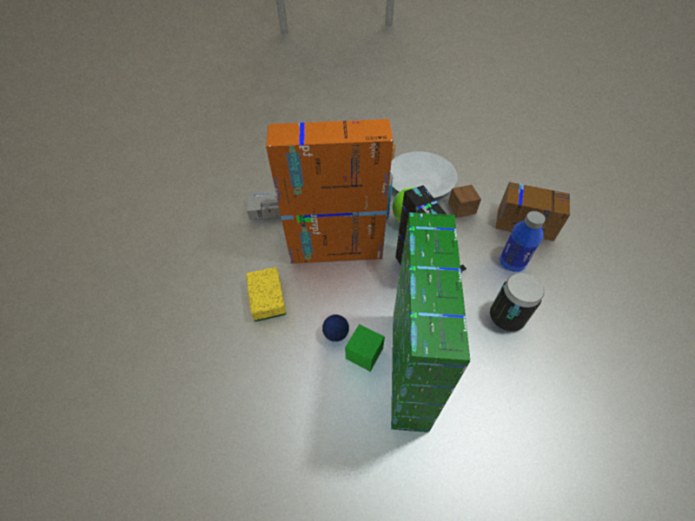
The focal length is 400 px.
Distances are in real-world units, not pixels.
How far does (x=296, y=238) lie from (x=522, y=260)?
0.424 m

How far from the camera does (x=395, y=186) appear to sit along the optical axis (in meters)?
0.900

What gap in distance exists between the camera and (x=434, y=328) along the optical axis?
0.406 m

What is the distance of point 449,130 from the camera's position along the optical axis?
1.055 m

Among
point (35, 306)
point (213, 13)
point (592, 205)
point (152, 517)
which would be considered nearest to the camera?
point (152, 517)

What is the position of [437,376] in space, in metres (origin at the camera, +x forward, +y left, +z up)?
(0.422, -0.096, -0.123)

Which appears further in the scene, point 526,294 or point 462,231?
point 462,231

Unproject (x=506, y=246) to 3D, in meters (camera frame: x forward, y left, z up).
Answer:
(0.754, -0.303, 0.027)

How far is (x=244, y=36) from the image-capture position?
1.409 meters

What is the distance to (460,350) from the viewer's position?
1.283 feet

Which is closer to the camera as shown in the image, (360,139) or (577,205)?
(360,139)

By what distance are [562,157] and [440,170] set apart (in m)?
0.315

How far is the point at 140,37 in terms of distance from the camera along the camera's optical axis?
1412 millimetres

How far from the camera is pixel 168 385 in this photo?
0.648 meters

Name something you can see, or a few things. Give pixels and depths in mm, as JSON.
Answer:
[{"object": "ball", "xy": [335, 327], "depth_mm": 658}, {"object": "cube", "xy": [464, 201], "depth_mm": 829}, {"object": "box", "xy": [427, 323], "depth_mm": 409}, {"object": "sponge", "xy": [265, 294], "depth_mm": 713}]

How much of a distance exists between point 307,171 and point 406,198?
170mm

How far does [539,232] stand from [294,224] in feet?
1.418

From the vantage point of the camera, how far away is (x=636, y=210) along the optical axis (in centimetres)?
86.9
